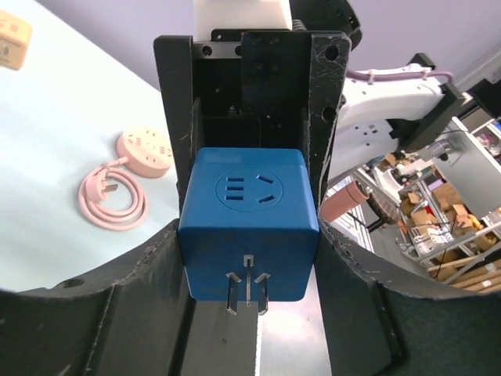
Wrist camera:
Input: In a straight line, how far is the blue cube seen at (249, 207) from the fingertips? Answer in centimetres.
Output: 2.2 cm
